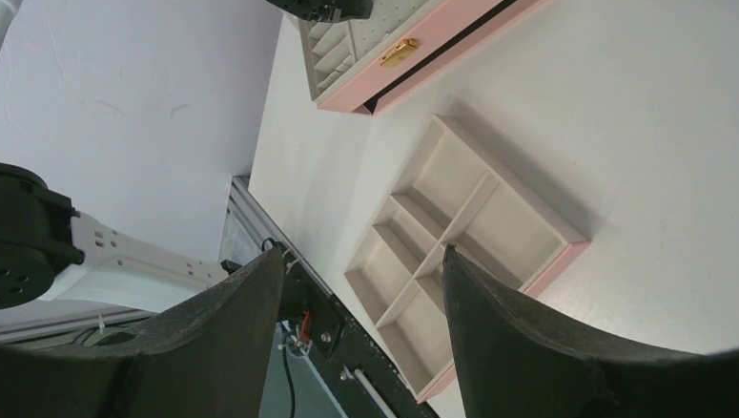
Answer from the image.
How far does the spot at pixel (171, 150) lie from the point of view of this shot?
Roughly 0.701 m.
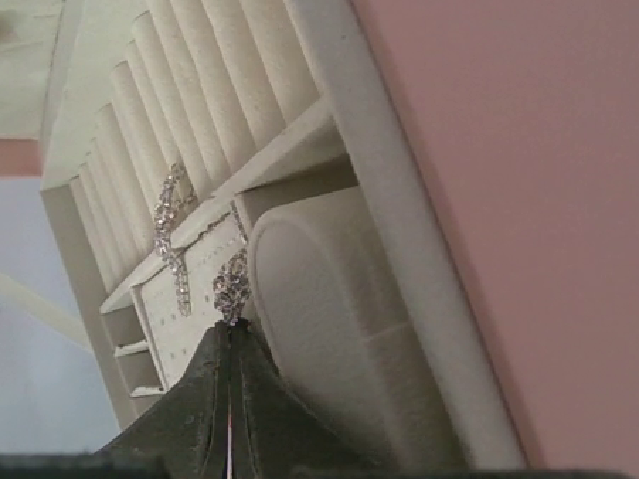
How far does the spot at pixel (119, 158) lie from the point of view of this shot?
Roughly 0.207 m.
